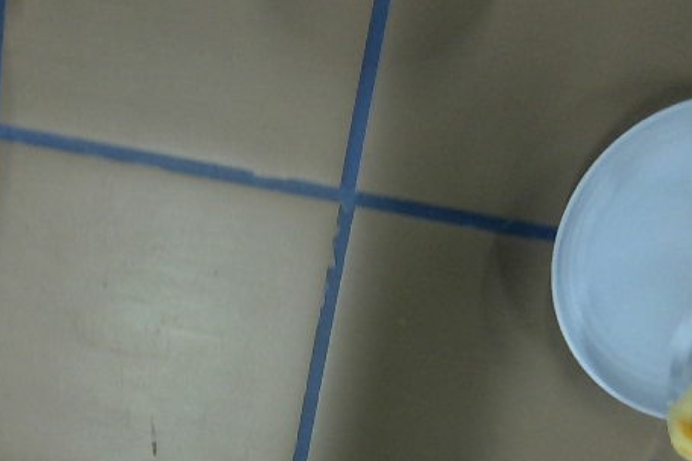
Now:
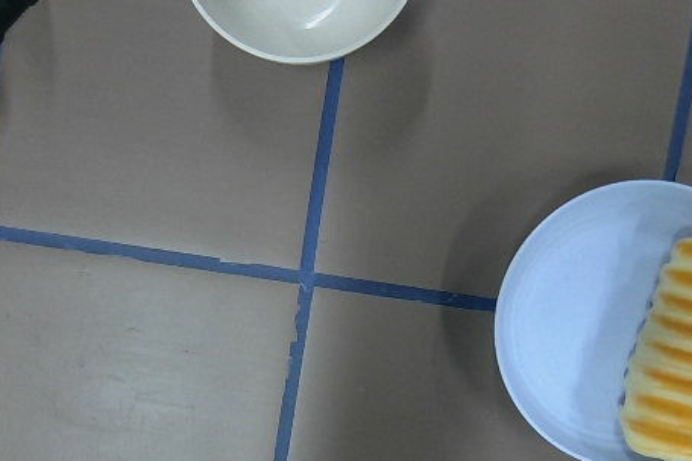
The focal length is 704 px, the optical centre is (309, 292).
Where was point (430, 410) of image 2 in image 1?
[476, 345]
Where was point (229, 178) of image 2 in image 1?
[267, 82]
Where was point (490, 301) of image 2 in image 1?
[550, 229]
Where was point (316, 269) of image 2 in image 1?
[358, 187]
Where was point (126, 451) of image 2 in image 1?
[150, 375]
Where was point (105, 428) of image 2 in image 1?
[128, 351]
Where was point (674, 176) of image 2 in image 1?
out of view
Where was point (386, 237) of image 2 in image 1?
[438, 154]
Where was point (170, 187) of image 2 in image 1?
[201, 90]
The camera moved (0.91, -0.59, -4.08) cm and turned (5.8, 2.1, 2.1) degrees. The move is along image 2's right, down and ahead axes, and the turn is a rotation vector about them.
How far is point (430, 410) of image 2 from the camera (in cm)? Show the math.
Match in image 1: (476, 345)
Lens distortion: small
Corrected for the turn = (476, 345) rotated by (-5.8, -2.1, -2.1) degrees = (454, 411)
Disparity in x = 454 - 430 = 24 px
Pixels from centre = 454 - 309 = 145 px
Depth = (focal length * move right - pixels from centre * move ahead) / disparity = (704 * 0.91 - 145 * (-4.08)) / 24 = (640.64 - (-591.6)) / 24 = 1232.24 / 24 = 51.3 cm
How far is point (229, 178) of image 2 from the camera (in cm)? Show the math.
Match in image 1: (267, 82)
Lens distortion: small
Corrected for the turn = (267, 82) rotated by (-5.8, -2.1, -2.1) degrees = (236, 159)
Disparity in y = 159 - 178 = -19 px
Pixels from centre = 159 - 292 = -133 px
Depth = (focal length * move down - pixels from centre * move ahead) / disparity = (704 * (-0.59) - (-133) * (-4.08)) / (-19) = (-415.36 - 542.64) / (-19) = -958 / (-19) = 50.4 cm
